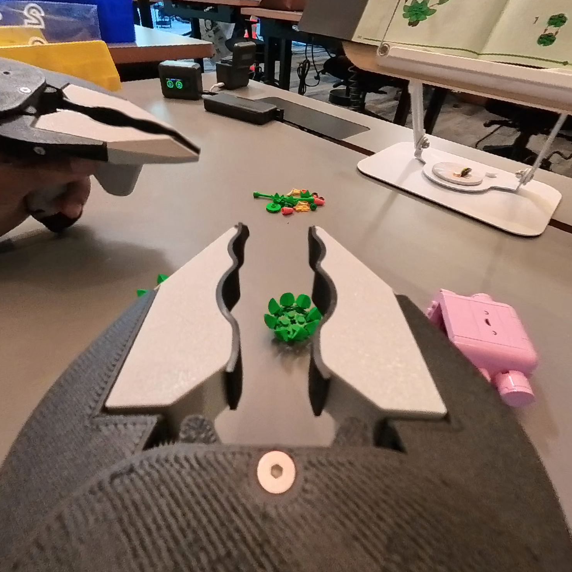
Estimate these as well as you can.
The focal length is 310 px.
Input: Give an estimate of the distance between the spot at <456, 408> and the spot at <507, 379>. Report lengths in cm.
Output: 14.8 cm
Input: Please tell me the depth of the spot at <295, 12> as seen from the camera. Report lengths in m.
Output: 1.706 m
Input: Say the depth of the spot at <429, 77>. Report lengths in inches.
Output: 11.6 in
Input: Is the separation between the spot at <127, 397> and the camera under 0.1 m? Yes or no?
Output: yes
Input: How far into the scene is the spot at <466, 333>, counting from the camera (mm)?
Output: 188 mm
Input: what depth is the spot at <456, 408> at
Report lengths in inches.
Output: 2.6 in
